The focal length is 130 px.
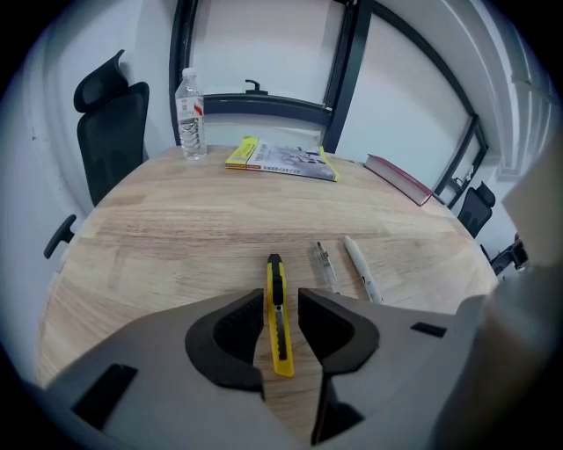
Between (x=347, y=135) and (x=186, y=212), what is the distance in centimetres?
97.3

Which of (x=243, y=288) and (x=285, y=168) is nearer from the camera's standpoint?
(x=243, y=288)

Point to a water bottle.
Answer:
(190, 115)

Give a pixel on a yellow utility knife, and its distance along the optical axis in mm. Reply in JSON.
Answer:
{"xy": [278, 315], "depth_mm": 98}

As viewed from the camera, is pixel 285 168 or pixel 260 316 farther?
pixel 285 168

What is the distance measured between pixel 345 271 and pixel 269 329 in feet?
0.32

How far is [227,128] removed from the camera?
0.65 meters

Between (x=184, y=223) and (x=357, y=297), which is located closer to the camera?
(x=357, y=297)

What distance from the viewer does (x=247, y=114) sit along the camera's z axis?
614 millimetres

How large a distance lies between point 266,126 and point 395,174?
701 millimetres

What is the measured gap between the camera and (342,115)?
22.81 inches

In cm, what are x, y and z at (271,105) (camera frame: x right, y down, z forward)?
(-5.8, -62.9, 56.9)

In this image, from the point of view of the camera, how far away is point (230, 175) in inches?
9.78

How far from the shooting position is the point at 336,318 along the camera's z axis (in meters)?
0.06

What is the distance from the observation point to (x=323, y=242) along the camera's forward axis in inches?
6.35

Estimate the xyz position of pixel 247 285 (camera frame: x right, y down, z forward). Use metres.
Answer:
(-0.031, 0.056, 0.112)

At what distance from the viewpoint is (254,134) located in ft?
2.30

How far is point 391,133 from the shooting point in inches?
27.40

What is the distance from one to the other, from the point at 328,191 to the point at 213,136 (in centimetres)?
81.0
